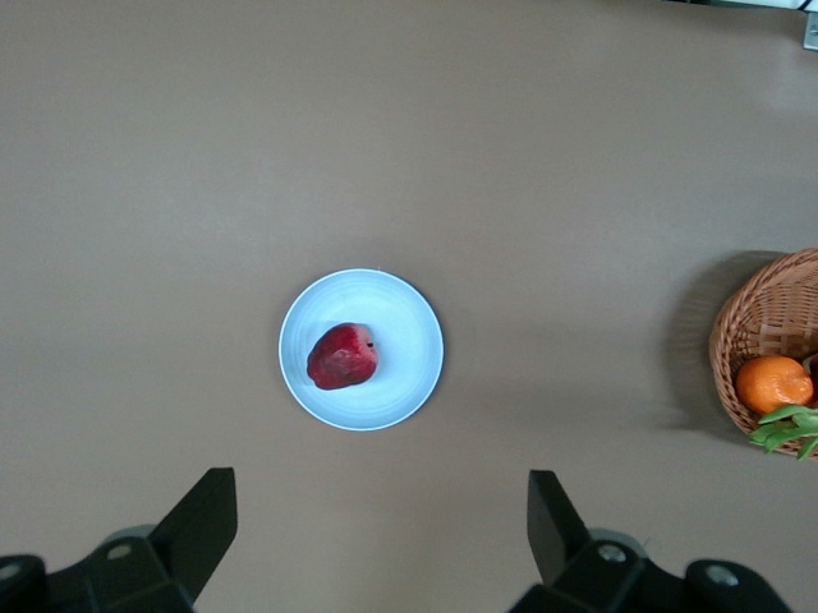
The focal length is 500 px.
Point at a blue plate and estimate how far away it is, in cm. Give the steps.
Location: (373, 299)
Edges: (279, 349), (442, 349)
Span in the image = 442 - 279 = 163 px
True span ≈ 19.9 cm
Distance from the camera = focal length * true span / span in the image = 500 * 19.9 / 163 = 61.0 cm
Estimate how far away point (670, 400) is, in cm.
63.3
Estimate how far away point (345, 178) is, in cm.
60.7
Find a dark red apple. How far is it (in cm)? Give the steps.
Location: (341, 360)
Edges: (307, 370), (373, 344)
Span in the image = sqrt((373 - 307)^2 + (370 - 344)^2) = 71 px
True span ≈ 8.1 cm
Distance from the camera = focal length * true span / span in the image = 500 * 8.1 / 71 = 57.0 cm
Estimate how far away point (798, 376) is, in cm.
56.4
